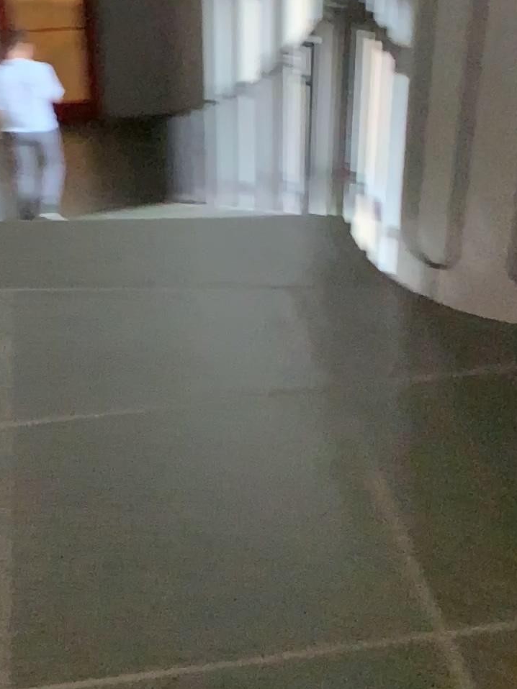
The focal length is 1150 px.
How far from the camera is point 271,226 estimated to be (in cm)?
311

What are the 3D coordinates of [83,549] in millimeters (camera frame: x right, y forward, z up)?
(-322, 2142, -375)

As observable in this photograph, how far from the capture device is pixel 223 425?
8.01 feet

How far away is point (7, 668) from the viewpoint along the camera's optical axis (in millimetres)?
1917

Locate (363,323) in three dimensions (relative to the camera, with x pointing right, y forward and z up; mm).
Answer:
(250, 2759, 52)

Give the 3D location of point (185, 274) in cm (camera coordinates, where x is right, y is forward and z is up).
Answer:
(-19, 292, 18)

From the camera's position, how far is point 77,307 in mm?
2805

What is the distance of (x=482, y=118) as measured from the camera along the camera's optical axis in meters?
3.29

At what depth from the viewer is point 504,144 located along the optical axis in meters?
3.24

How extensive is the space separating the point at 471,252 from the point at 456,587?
4.18ft

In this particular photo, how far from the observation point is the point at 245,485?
2.29m

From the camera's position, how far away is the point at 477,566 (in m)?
2.12

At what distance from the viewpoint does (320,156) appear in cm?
469
